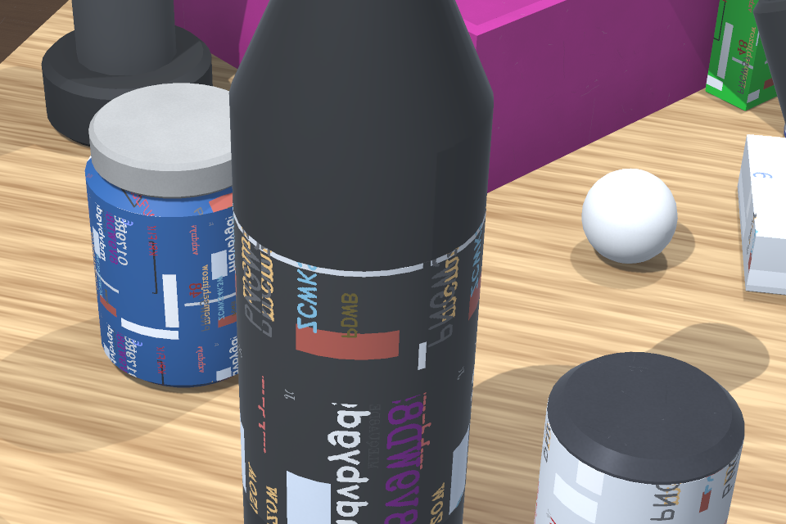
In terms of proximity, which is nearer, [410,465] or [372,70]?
[372,70]

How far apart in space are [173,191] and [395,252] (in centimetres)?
16.0

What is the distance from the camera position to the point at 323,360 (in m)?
0.456

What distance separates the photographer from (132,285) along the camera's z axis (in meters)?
0.596

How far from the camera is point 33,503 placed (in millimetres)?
571

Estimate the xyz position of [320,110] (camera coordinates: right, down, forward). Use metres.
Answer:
(-0.019, -0.040, 0.415)

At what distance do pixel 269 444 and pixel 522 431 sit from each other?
153mm

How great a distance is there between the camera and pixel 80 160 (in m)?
0.770

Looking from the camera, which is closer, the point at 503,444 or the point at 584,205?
the point at 503,444

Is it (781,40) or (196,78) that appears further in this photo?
(196,78)

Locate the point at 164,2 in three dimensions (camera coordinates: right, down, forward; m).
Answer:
(-0.112, -0.127, 0.763)

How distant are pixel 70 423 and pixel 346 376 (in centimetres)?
18.9

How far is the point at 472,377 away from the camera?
0.498 m

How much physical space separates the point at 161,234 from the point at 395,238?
0.170m

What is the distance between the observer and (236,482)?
1.913 ft

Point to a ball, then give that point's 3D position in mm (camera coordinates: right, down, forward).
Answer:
[630, 215], at (104, -20, 682)

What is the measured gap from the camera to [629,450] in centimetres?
40.2

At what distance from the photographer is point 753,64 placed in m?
0.815
